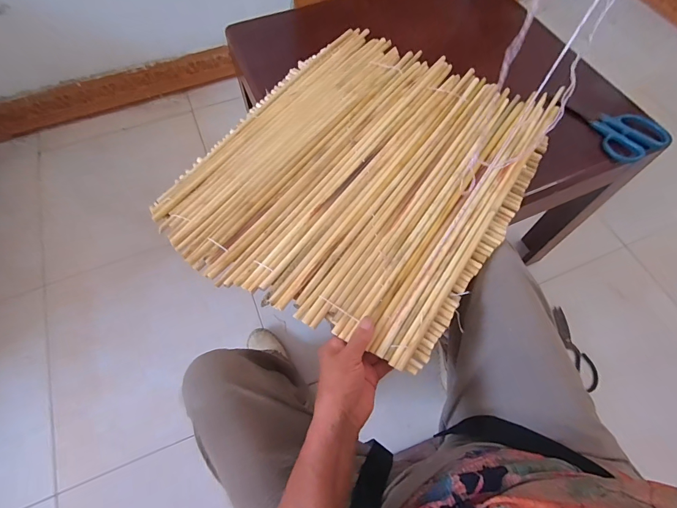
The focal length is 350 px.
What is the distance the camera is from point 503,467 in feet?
1.067

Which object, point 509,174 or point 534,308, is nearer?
point 534,308

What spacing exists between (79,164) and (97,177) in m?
0.091

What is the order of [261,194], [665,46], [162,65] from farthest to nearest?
1. [665,46]
2. [162,65]
3. [261,194]

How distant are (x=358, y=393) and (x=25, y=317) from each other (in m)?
0.909

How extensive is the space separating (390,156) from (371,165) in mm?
32

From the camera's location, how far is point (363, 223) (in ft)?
1.514

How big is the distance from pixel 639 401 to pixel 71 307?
1.346 meters

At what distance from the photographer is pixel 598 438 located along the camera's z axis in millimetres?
382

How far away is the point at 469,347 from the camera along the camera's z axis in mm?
447

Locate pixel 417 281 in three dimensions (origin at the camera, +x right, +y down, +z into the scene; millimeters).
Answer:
(95, 33, 420)

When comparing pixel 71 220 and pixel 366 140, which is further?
pixel 71 220

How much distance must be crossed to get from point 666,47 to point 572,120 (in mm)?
1163

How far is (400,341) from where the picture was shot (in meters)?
0.392

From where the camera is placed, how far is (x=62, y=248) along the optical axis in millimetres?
892

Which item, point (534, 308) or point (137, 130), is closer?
point (534, 308)

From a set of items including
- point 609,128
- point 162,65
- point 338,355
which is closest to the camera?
point 338,355

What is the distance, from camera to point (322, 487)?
296 millimetres

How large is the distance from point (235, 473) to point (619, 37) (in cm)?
183.8

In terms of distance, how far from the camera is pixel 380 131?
1.757 feet

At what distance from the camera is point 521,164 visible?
0.495m

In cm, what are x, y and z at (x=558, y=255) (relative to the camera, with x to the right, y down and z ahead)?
(58.5, 0.4, 93.5)

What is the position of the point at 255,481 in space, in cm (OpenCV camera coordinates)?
(-8.9, 24.3, 37.7)
